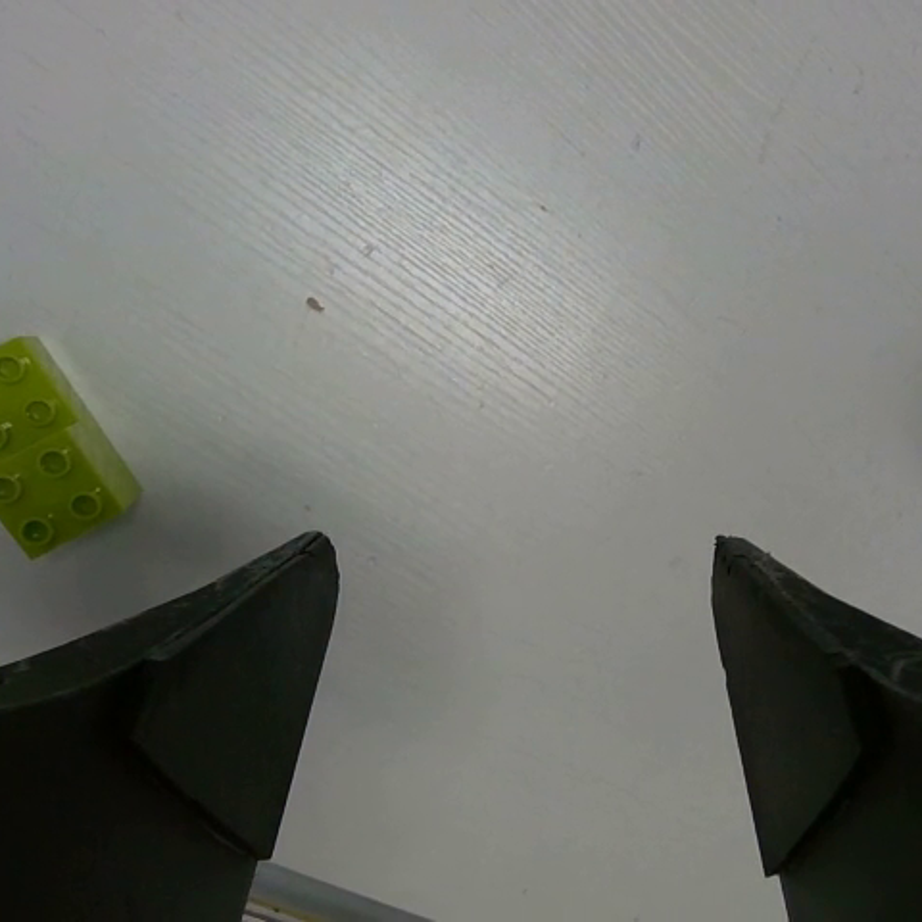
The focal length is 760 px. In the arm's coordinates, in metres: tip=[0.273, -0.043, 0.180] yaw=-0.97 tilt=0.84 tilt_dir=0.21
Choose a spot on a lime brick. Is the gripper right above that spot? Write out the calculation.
Lime brick: at (37, 446)
Going straight down, the gripper lands at: (375, 459)
Gap right in the picture ~ -0.109 m
Gap up in the picture ~ 0.012 m
Picture right, in the arm's axes = (cos(yaw), sin(yaw)) = (cos(-0.97), sin(-0.97)) = (0.565, -0.825)
Picture up, in the arm's axes = (-sin(yaw), cos(yaw)) = (0.825, 0.565)
Move = gap right * picture right + gap up * picture up = -0.109 * (0.565, -0.825) + 0.012 * (0.825, 0.565) = (-0.052, 0.097) m
Goal = tip + move = (0.273, -0.043) + (-0.052, 0.097) = (0.221, 0.054) m
Length of the move = sqrt((-0.052)**2 + 0.097**2) = 0.110 m
Lined up (within 0.02 m)? 0.110 >= 0.02, so no
